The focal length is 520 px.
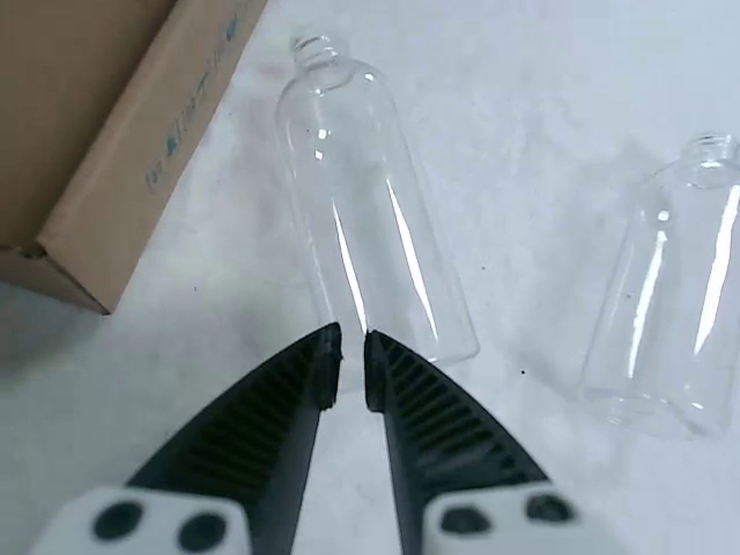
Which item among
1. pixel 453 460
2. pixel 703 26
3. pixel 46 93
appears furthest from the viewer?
pixel 703 26

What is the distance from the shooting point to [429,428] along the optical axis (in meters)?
0.10

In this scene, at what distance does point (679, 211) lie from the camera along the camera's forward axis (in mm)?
221

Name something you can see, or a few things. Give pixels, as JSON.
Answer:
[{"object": "uncapped clear bottle", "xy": [376, 208]}]

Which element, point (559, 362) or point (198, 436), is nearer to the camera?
point (198, 436)

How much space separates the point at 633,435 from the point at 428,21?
180mm

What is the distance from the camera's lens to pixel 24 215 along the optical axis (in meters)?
0.16

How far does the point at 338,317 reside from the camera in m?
0.18

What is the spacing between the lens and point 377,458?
16.3 cm

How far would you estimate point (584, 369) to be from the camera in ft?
0.62

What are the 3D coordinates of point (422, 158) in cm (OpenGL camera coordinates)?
(1.6, 4.5, -19.9)

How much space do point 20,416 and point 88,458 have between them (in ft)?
0.07

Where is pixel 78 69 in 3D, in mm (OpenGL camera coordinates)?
(-101, 70, -174)

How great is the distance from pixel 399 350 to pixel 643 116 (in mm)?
179

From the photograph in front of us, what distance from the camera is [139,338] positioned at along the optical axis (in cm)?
15.6

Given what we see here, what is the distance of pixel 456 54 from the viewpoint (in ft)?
0.71

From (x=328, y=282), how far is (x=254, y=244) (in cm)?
2.8

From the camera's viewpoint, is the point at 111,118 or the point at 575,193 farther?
the point at 575,193
